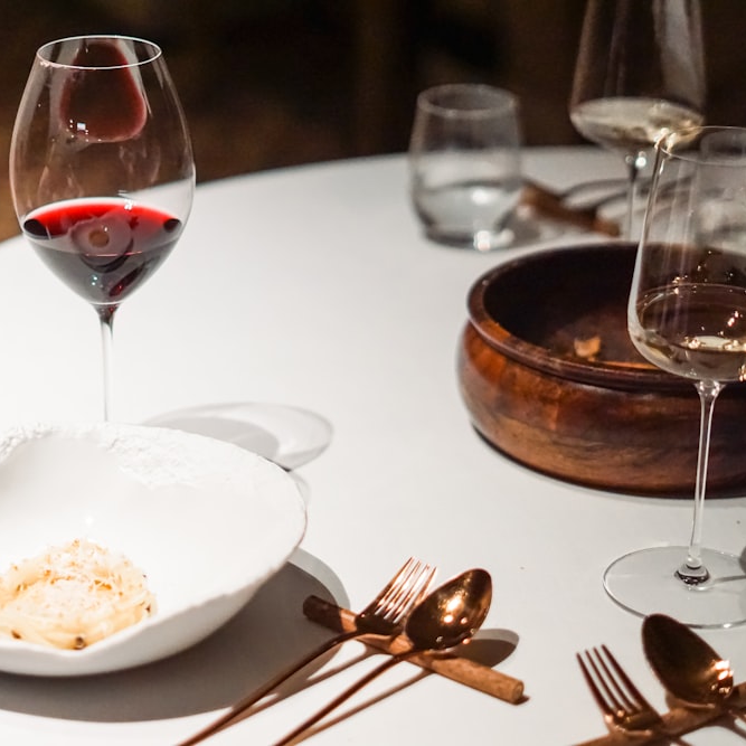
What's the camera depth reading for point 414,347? 137.2 cm
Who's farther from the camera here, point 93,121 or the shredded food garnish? point 93,121
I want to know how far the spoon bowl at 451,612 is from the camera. 102.1 cm
